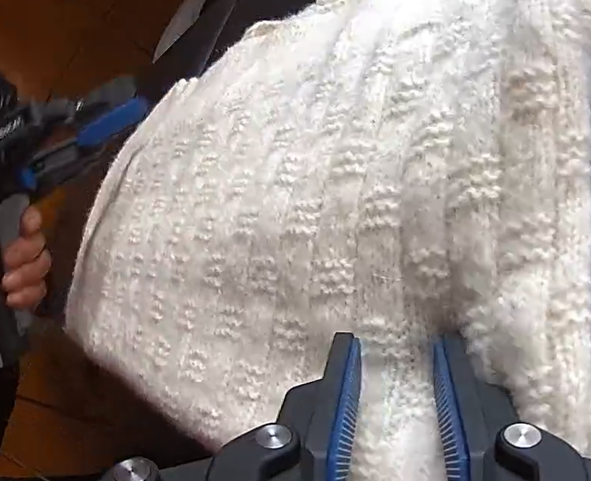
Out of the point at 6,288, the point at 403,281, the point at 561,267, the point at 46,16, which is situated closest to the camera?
the point at 561,267

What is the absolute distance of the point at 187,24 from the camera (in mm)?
963

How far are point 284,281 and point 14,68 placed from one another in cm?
142.6

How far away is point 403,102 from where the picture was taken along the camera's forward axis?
0.491 ft

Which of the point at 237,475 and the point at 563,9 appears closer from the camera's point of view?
the point at 237,475

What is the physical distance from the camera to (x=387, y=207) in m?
0.13

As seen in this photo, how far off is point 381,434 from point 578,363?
0.05 m

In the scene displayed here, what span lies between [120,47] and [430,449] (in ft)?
5.21

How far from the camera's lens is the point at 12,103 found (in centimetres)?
24.1

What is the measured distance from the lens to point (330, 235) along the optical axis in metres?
0.15

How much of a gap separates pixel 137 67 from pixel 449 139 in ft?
5.01

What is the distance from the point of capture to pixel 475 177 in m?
0.11

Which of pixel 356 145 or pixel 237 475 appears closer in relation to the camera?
pixel 237 475

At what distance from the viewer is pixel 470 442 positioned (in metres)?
0.08

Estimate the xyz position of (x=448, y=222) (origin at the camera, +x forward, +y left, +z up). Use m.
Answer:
(0.115, -0.039, 0.005)

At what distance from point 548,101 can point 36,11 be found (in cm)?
158.3

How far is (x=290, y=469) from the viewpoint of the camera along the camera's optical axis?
0.252ft

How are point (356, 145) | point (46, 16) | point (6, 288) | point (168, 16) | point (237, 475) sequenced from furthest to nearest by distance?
point (168, 16), point (46, 16), point (6, 288), point (356, 145), point (237, 475)

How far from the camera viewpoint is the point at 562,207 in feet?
0.32

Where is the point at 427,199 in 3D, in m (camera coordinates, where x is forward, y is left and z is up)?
(0.123, -0.036, 0.011)

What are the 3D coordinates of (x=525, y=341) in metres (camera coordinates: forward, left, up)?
(0.090, -0.048, -0.022)

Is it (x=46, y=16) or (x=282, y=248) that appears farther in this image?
(x=46, y=16)

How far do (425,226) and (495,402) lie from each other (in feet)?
0.17
